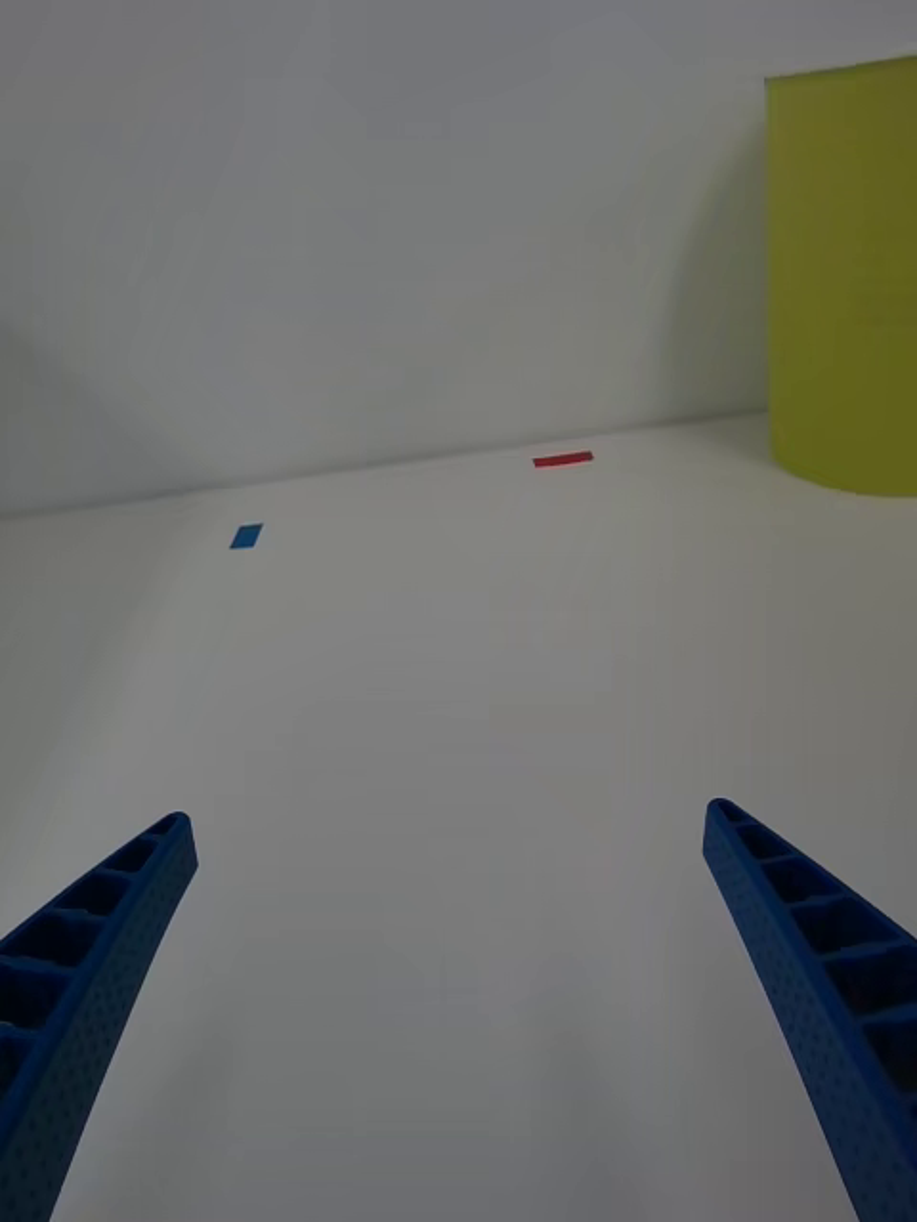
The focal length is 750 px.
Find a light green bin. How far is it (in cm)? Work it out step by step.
Pixel: (853, 287)
Edge pixels: (841, 69), (841, 489)
Span in the image = 489 - 69 = 420 px
Physical span ≈ 22.4 cm
Depth = focal length * physical span / span in the image = 750 * 22.4 / 420 = 40.0 cm
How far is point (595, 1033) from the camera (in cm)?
22.2
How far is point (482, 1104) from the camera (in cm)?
21.1
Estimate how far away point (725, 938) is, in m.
0.241
